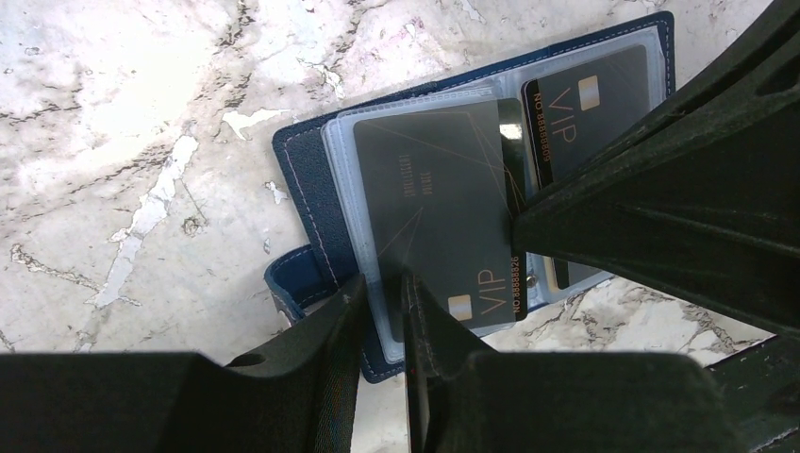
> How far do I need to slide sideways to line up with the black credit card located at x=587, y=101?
right 7.6 centimeters
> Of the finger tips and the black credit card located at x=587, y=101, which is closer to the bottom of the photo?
the finger tips
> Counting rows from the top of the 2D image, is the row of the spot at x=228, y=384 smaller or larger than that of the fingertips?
larger
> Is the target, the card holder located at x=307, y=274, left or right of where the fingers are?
left
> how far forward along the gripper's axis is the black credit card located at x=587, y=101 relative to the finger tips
~5.2 centimeters
